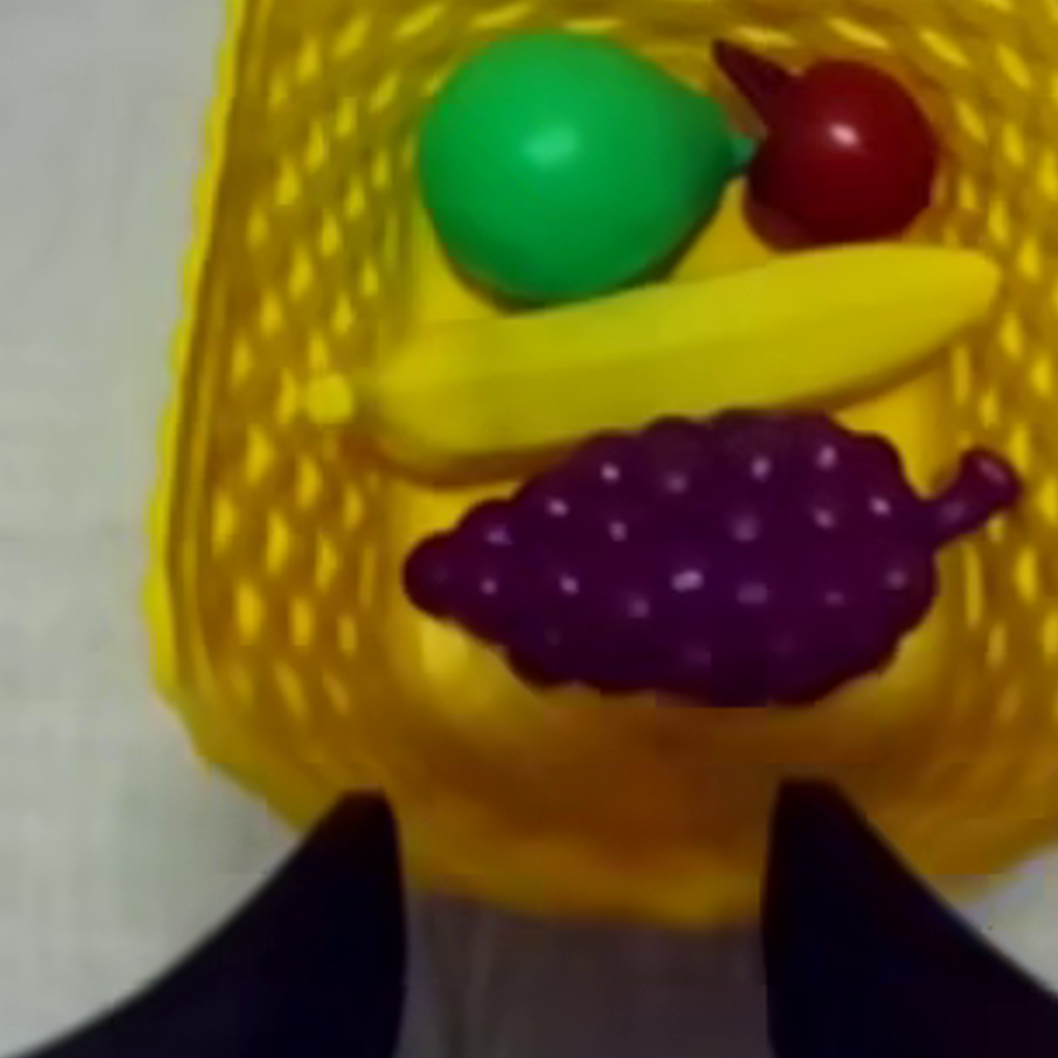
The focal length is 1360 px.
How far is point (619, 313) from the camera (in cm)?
29.7
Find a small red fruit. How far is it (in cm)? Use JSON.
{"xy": [841, 147], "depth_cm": 30.6}
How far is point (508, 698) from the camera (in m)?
0.29
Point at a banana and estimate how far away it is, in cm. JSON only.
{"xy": [650, 355], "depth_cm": 29.5}
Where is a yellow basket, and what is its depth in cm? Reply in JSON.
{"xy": [237, 501], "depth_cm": 23.5}
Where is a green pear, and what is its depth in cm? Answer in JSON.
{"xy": [563, 164], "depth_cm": 28.7}
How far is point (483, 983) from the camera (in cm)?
29.2
